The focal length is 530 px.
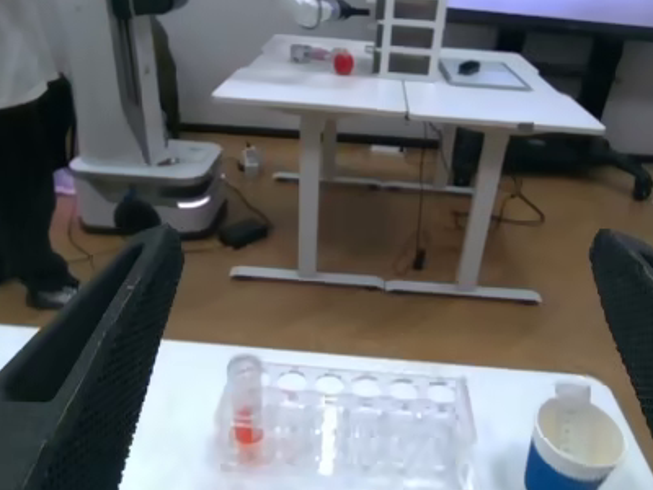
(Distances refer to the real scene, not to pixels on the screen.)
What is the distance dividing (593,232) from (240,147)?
2.050m

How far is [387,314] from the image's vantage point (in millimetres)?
1895

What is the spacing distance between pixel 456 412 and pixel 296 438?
0.527 feet

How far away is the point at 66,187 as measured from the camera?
2600mm

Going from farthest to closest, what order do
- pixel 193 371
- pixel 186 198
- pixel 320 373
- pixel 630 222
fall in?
pixel 630 222
pixel 186 198
pixel 193 371
pixel 320 373

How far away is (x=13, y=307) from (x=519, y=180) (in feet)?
8.363

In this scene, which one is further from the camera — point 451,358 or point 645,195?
point 645,195

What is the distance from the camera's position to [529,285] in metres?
2.093

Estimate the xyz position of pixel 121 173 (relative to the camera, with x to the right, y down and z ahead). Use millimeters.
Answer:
(-818, -283, 2165)

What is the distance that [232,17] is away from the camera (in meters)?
3.236

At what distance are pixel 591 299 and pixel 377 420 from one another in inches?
70.79

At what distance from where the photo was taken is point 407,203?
8.830ft

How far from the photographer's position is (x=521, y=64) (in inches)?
89.66

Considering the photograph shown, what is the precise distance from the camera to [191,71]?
11.195 feet

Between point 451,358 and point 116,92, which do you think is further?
point 116,92

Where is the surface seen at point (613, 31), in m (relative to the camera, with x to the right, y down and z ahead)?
(1.468, -1.090, 2.682)

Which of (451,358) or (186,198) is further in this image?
(186,198)

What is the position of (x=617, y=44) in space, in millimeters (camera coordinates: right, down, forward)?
(1580, -1082, 2834)

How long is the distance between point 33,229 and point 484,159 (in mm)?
1449

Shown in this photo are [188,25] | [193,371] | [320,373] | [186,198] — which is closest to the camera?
[320,373]

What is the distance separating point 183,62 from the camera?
133.31 inches

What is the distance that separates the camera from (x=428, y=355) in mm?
1712

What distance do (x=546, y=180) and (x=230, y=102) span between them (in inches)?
82.53
